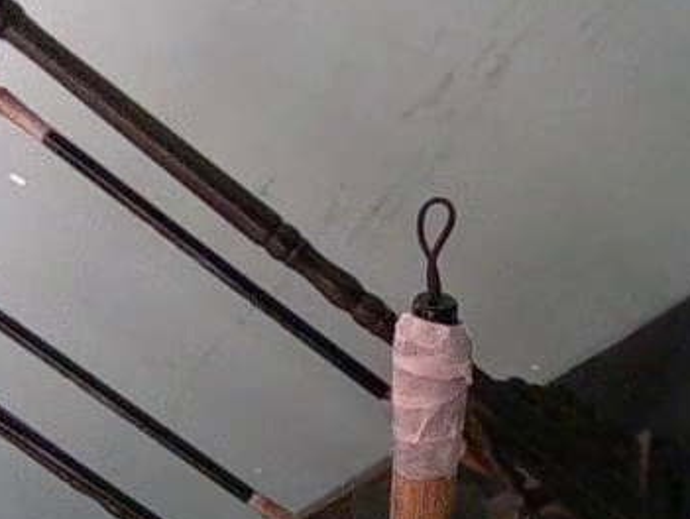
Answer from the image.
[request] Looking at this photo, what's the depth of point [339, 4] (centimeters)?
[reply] 39.4 cm, roughly.
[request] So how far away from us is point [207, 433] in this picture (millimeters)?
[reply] Around 680 mm.
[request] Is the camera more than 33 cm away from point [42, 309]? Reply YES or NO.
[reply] YES
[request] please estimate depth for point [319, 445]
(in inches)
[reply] It's 25.0 in away.
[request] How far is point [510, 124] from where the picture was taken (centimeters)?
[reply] It's about 40.2 cm away.
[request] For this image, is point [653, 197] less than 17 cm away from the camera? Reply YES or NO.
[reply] NO
